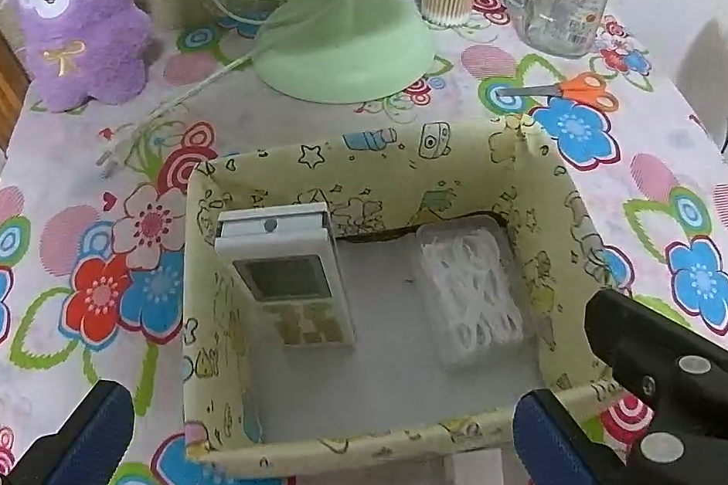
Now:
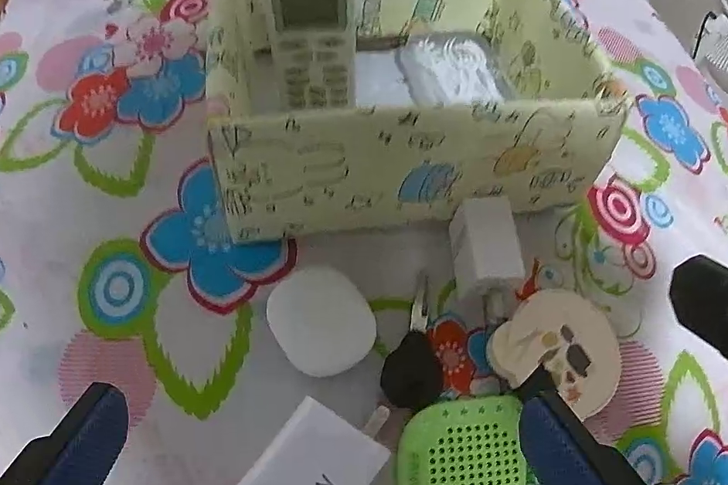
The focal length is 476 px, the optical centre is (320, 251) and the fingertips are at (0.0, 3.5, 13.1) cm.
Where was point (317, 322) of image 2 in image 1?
out of view
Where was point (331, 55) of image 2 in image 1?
[319, 314]
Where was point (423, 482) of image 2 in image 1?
out of view
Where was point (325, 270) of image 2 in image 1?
out of view
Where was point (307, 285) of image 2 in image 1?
out of view
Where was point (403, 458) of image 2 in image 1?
out of view
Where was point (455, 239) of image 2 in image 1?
[447, 478]
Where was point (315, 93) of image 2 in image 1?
[309, 336]
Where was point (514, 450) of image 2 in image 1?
out of view
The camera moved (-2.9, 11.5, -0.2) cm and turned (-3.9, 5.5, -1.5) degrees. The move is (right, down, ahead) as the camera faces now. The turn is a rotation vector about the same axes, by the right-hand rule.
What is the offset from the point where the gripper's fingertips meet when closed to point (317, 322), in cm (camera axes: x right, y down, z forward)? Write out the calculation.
In image 1: out of view, so can't triangulate
Depth ≈ 22.6 cm
Right of the camera = (x - centre x) × depth / focal length = (317 - 320) × 22.6 / 476 = -0.1 cm
Down from the camera = (y - centre y) × depth / focal length = (322 - 251) × 22.6 / 476 = 3.4 cm
From the fingertips = (right, down, depth) - fingertips = (-0.1, 3.4, 22.6) - (0.0, 3.5, 13.1) = (-0.1, -0.1, 9.5) cm
Between the fingers? no
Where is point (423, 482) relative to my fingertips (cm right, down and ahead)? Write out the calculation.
In image 1: out of view, so can't triangulate
Depth ≈ 19.8 cm
Right of the camera ≈ 4.8 cm
Down from the camera ≈ 10.7 cm
From the fingertips = (right, down, depth) - fingertips = (4.8, 10.7, 19.8) - (0.0, 3.5, 13.1) = (4.8, 7.2, 6.7) cm
Between the fingers? no
